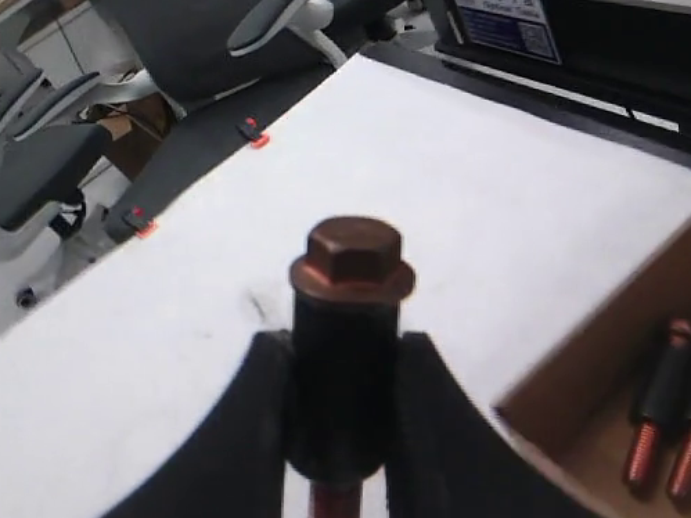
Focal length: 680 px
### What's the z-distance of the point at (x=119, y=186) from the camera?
Its depth is about 2041 mm.

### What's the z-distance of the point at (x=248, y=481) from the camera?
Its depth is about 73 mm.

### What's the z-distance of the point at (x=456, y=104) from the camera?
Its depth is about 513 mm.

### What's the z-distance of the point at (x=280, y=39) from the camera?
Its depth is about 1296 mm.

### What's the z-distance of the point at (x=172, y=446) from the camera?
Its depth is about 405 mm.

